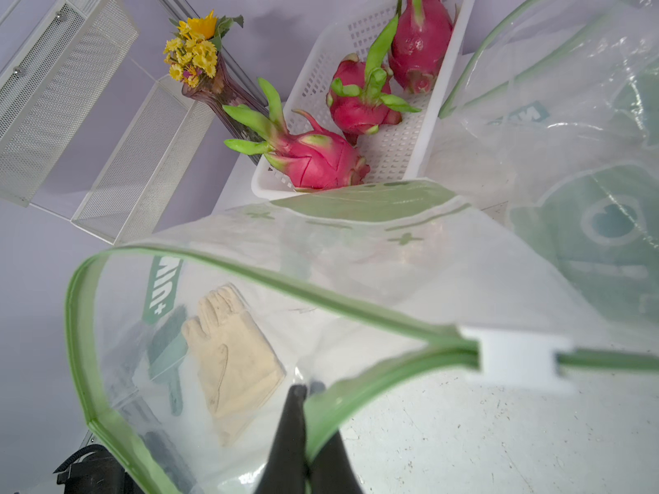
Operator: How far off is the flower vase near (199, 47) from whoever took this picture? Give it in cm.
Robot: Looks like 40.0 centimeters.
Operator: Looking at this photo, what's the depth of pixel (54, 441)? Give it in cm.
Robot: Depth: 54.7 centimeters.
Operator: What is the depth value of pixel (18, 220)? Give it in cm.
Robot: Around 43.4 centimeters.
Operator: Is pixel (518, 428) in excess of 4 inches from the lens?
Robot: yes
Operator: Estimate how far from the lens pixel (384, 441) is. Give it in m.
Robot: That's 0.303 meters.
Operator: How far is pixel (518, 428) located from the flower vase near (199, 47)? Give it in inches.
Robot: ~22.8 inches
